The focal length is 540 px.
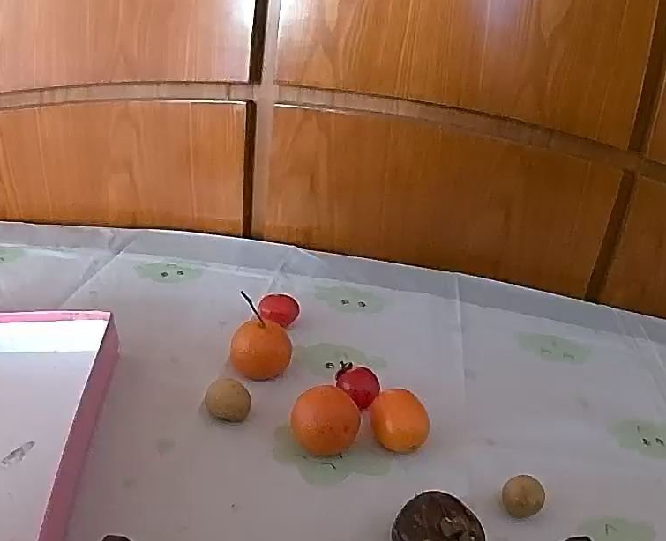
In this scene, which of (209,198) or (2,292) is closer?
(2,292)

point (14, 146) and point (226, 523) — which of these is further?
point (14, 146)

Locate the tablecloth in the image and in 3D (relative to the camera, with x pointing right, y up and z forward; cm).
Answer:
(665, 500), at (21.7, -13.8, 27.8)

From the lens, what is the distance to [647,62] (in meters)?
0.45

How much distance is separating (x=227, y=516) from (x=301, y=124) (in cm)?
39.6

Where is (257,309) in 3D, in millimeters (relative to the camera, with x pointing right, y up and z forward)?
(-61, -31, 433)

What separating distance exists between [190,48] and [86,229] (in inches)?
9.02

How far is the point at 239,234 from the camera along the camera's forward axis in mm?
589

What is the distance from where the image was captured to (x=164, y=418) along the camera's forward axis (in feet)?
1.00

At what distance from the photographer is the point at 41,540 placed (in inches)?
7.14

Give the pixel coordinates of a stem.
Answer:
(250,304)

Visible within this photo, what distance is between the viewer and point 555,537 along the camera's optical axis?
0.25 metres

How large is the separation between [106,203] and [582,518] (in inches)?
22.40

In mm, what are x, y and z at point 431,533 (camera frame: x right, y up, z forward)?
(46, -120, 224)

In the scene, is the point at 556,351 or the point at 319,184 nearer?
the point at 556,351

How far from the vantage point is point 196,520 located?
240 millimetres

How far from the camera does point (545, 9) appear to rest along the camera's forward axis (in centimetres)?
44.7

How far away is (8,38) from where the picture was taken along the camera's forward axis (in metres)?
0.52

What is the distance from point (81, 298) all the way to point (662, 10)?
603mm
